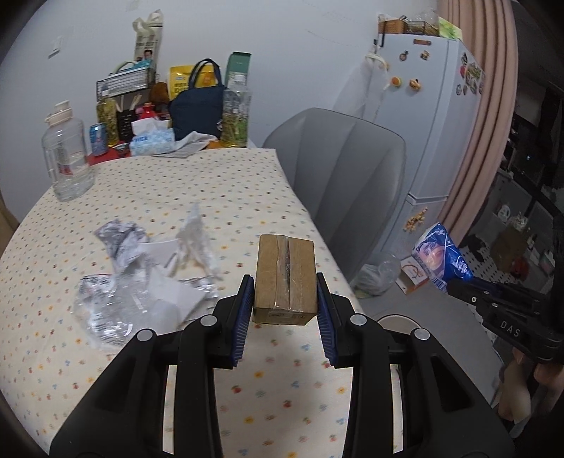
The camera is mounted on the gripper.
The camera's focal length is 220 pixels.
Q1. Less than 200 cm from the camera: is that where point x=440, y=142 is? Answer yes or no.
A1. yes

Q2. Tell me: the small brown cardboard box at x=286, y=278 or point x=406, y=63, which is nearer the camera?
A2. small brown cardboard box at x=286, y=278

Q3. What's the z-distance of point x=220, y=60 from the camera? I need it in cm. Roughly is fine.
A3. 75

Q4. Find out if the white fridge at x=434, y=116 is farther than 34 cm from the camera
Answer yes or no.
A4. yes

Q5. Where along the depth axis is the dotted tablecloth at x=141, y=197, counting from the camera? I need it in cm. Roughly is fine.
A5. 35

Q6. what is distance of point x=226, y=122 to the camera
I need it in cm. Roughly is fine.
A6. 59

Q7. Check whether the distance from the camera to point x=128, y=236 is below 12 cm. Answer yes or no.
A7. no

